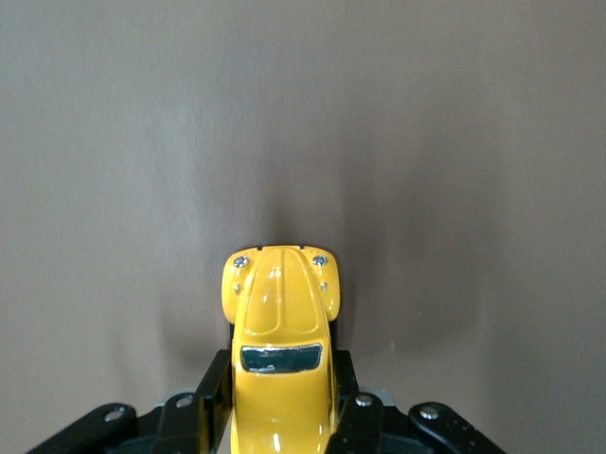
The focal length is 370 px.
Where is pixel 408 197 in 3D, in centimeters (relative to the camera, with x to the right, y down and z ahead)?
(4.4, -1.4, 15.7)

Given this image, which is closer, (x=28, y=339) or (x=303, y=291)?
(x=303, y=291)

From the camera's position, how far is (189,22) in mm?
145

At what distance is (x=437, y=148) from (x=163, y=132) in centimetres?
11.4

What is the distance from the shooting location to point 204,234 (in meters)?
0.153

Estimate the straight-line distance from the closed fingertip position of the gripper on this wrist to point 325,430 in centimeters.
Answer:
4.0

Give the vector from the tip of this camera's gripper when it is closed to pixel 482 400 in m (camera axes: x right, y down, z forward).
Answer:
(0.092, 0.016, 0.004)

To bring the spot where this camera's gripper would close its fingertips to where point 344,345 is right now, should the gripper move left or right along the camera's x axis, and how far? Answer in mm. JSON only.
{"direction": "right", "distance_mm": 27}

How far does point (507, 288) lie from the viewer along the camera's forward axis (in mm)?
163

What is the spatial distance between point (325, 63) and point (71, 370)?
0.168 m

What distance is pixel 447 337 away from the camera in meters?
0.164

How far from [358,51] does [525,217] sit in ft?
0.333

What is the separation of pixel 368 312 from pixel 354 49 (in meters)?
0.111

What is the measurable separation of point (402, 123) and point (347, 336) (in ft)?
0.311

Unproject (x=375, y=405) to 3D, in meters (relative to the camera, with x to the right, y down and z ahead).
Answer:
(0.022, 0.054, 0.114)

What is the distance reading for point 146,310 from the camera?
0.156m

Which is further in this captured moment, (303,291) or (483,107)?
(483,107)

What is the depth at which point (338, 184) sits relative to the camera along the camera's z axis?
6.08 inches

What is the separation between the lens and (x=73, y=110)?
5.75 inches

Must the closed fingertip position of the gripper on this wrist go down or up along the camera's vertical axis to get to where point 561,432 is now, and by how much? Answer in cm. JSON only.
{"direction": "down", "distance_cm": 3.3}

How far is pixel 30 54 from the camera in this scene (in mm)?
143

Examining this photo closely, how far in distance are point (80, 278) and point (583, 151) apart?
0.730 ft

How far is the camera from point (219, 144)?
0.493 feet

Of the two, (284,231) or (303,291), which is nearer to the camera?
(303,291)

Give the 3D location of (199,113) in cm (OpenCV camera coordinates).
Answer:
(-4.3, -4.8, 14.9)
